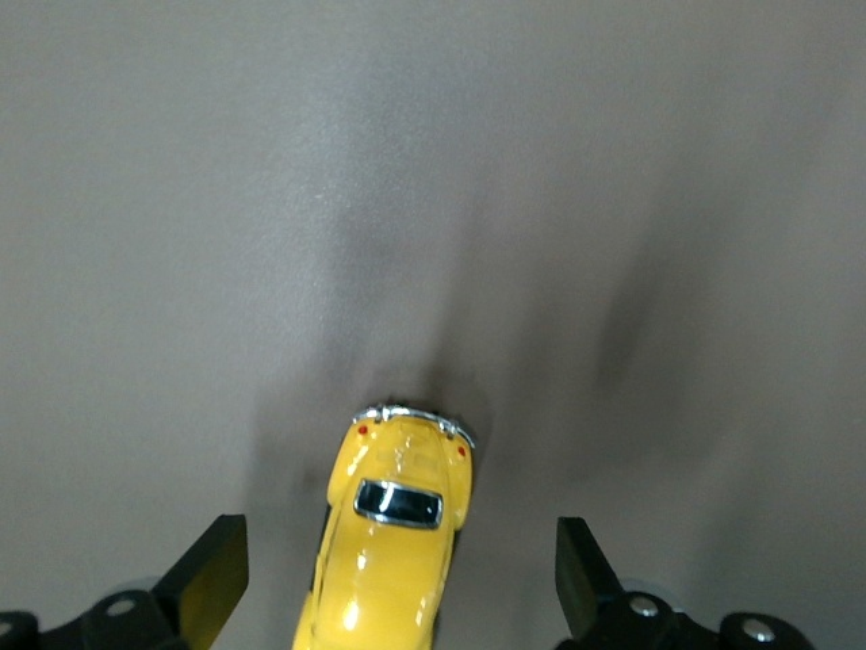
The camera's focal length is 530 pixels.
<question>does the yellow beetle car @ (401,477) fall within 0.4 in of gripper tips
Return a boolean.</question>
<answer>False</answer>
